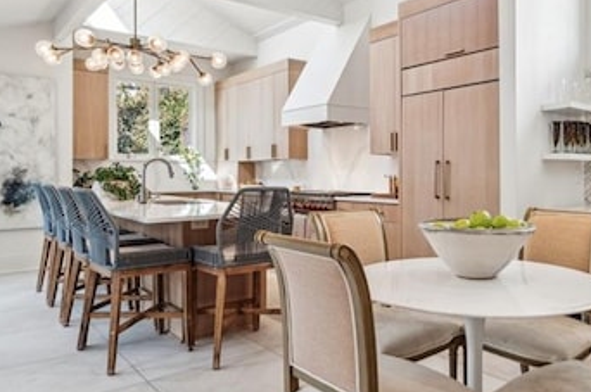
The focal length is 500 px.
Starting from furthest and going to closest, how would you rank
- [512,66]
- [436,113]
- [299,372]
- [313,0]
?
[313,0] → [436,113] → [512,66] → [299,372]

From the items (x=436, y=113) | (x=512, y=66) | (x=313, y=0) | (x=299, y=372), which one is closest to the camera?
(x=299, y=372)

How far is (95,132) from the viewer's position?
729cm

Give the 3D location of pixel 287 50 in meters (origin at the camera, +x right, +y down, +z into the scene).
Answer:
(-0.06, -2.07, 7.25)

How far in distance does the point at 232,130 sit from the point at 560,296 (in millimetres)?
6787

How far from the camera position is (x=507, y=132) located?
293 cm

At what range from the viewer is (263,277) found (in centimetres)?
369

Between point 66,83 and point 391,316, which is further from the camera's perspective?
point 66,83

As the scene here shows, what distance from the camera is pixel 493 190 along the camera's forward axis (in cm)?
319

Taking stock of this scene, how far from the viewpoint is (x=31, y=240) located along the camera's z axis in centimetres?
647

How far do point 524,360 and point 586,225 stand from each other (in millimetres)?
698

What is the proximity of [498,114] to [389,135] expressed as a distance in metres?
1.50

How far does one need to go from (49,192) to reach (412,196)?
2861 millimetres

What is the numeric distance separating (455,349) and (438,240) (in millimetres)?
681

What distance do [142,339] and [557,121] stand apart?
315cm

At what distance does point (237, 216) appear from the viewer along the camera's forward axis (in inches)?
125

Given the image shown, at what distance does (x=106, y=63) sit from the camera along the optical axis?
4657mm

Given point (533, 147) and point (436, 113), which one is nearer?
point (533, 147)

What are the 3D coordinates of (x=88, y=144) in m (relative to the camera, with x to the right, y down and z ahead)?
(-2.65, -0.70, 7.26)

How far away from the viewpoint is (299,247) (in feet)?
4.43

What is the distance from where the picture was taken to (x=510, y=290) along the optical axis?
1.49 m

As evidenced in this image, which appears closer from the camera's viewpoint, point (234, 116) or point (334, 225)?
point (334, 225)

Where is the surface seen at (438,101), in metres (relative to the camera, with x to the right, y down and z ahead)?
(1.07, -0.71, 3.60)
